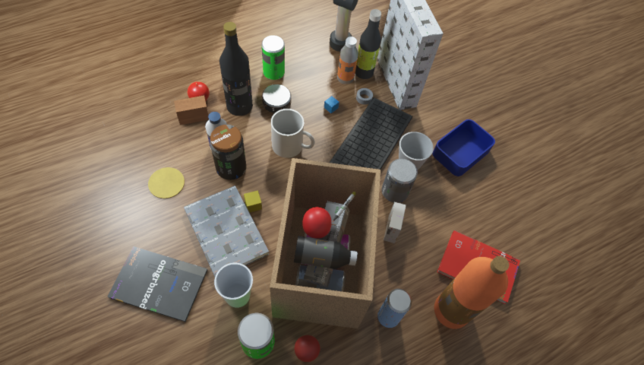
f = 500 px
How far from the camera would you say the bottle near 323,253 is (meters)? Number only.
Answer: 1.04
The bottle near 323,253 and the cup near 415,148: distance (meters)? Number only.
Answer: 0.50
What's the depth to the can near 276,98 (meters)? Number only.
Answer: 1.43
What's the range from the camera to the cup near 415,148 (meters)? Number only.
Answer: 1.39
